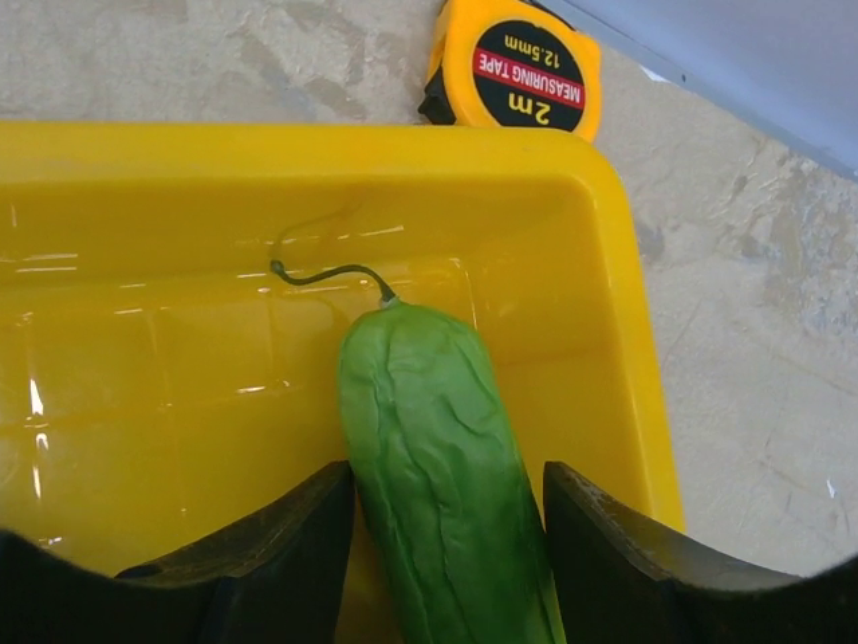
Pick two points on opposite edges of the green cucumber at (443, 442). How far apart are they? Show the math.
Real size: about 3.5 cm
Edges: (355, 474), (507, 420)
Size in pixels = sqrt((507 - 355)^2 + (474 - 420)^2) = 161 px
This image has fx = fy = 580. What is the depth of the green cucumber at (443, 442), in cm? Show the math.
Distance from the camera = focal length * real size / size in pixels = 580 * 3.5 / 161 = 12.6 cm
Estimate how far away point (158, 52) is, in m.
0.16
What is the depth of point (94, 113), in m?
0.15
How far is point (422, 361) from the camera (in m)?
0.13
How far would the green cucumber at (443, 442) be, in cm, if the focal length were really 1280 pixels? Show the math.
Distance from the camera = focal length * real size / size in pixels = 1280 * 3.5 / 161 = 27.8 cm
